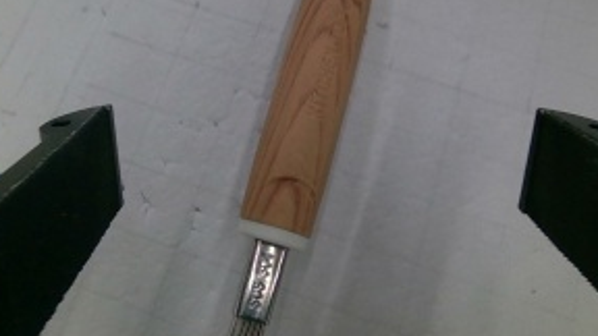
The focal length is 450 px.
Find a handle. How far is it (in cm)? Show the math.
Position in the image: (318, 81)
Endpoints: (286, 56), (354, 74)
Apparent size = √((354 - 286)² + (74 - 56)²) = 70 px
Actual size ≈ 2.1 cm
Distance from the camera = focal length · actual size / apparent size = 450 · 2.1 / 70 = 13.5 cm
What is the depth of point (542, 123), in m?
0.090
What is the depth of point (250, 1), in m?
0.161
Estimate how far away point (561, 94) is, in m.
0.152
